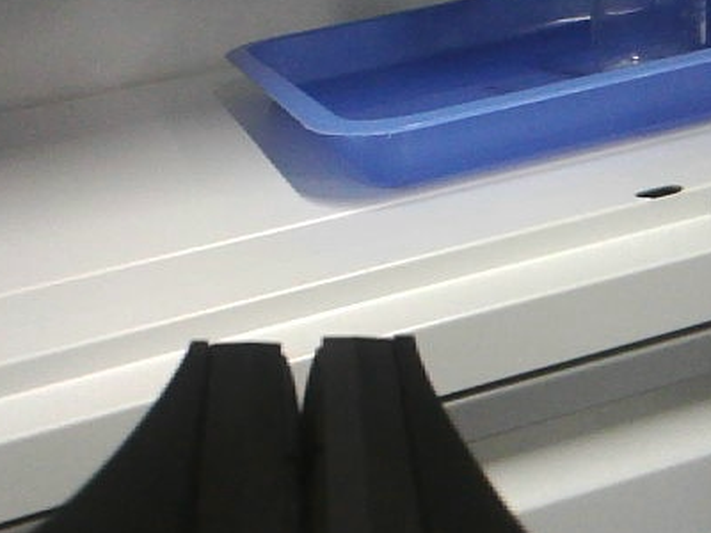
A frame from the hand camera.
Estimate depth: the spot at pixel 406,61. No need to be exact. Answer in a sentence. In this image, the depth of the spot at pixel 406,61 is roughly 0.56m.
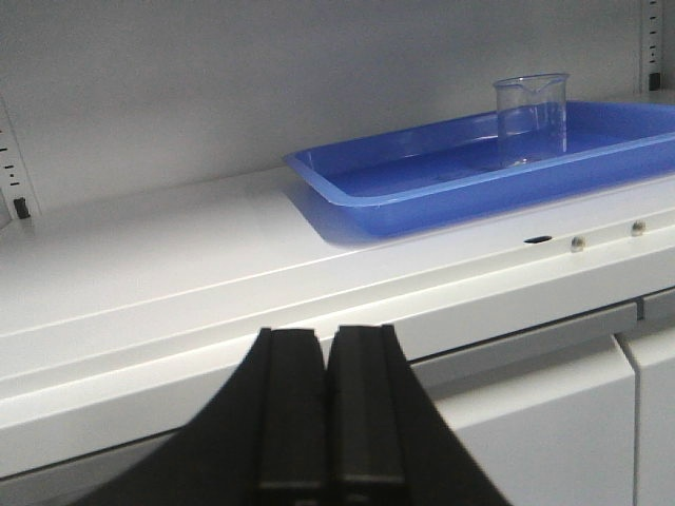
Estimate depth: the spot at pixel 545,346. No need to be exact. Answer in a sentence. In this image, the depth of the spot at pixel 545,346 is roughly 0.29m.
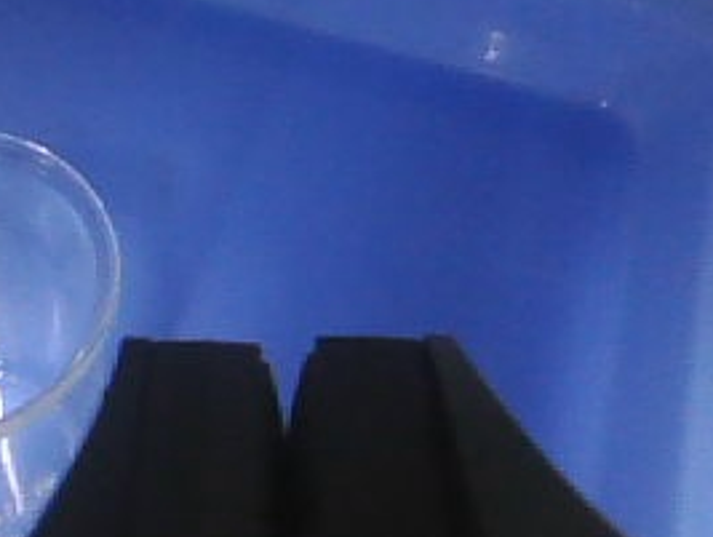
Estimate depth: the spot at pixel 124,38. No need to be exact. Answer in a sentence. In this image, the depth of the spot at pixel 124,38 is roughly 0.34m.
